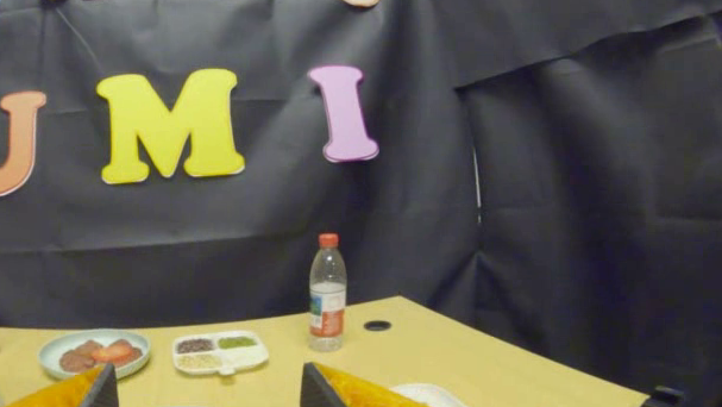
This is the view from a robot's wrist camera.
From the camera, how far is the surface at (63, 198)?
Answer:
69.7 centimeters, roughly.
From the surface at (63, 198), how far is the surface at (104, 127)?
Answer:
~22.6 centimeters
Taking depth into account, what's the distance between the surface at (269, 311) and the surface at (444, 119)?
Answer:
Looks like 81.3 centimeters.
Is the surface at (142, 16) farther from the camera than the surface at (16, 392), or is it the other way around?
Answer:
I'd go with the surface at (142, 16).
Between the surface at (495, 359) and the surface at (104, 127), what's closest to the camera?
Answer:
The surface at (495, 359) is closer.
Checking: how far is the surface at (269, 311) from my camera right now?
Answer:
Maybe 94.4 centimeters.
